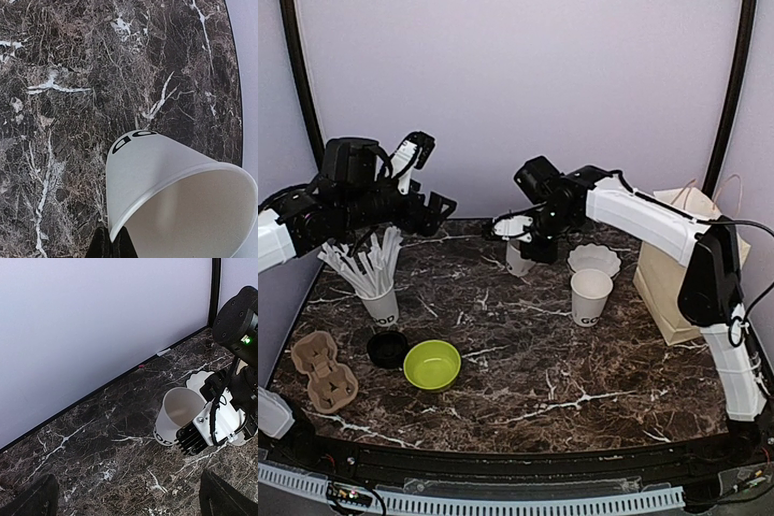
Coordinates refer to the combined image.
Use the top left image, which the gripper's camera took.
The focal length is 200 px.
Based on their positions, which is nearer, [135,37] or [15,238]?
[15,238]

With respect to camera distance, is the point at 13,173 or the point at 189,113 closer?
the point at 13,173

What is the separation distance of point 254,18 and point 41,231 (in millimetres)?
501

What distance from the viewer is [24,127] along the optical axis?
0.639 feet

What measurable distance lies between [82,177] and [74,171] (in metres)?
0.012

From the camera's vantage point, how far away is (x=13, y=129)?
190 mm

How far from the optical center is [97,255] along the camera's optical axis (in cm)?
6.7

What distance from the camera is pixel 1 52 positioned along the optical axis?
17.8cm

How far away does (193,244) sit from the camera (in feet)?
0.394

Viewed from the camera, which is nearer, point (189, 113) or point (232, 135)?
point (189, 113)

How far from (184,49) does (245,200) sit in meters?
0.243

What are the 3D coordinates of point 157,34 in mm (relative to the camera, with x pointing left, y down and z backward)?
(-41, -131, -263)

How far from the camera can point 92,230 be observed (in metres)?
0.234

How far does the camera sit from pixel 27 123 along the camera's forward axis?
196 millimetres

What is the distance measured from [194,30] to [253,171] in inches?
11.68

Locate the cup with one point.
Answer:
[163, 178]

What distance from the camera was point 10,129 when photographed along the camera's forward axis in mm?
188

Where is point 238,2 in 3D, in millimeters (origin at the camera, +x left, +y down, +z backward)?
(-237, -263, -335)
